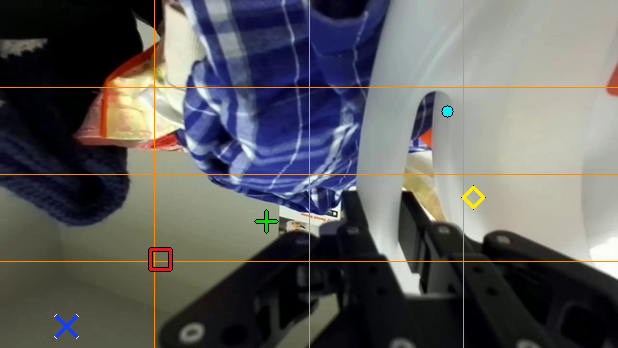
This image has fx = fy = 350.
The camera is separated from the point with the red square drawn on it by 121.2 centimeters.
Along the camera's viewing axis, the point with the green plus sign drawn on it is 101.1 centimeters out.
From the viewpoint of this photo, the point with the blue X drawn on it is 123.4 centimeters away.
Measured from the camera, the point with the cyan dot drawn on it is 17.7 centimeters away.
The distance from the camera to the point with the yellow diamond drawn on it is 18.6 centimeters.
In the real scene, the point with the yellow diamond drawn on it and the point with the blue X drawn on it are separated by 149.8 centimeters, point to point.
